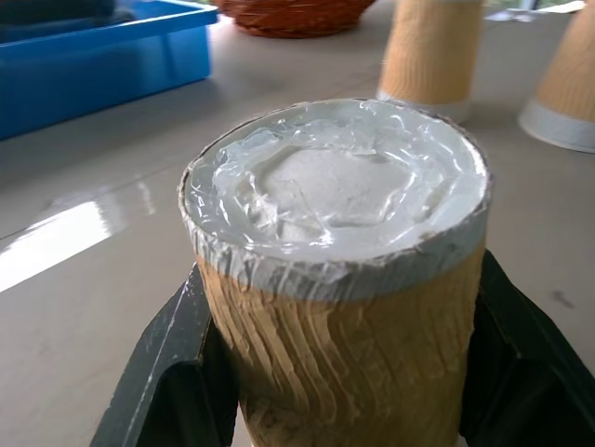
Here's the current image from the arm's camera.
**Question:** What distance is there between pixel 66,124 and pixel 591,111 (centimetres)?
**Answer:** 37.0 cm

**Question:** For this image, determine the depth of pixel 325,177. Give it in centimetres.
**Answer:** 6.8 cm

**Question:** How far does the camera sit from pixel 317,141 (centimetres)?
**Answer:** 7.5 cm

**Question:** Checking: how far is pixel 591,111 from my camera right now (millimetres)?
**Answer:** 224 mm

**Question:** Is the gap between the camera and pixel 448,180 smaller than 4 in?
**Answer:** Yes

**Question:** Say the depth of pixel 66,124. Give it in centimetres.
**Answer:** 28.5 cm

